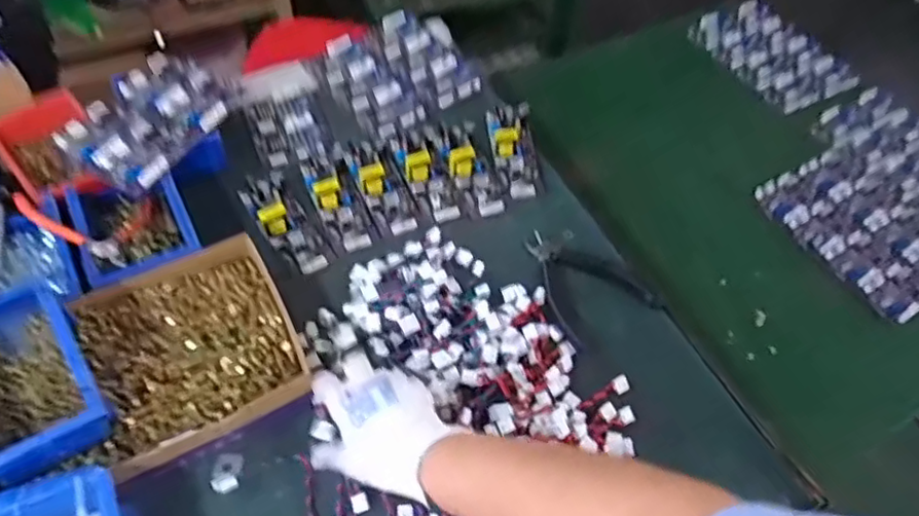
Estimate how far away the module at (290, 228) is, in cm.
72.0
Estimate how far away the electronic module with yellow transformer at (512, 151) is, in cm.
80.4
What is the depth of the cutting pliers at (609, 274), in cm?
70.9
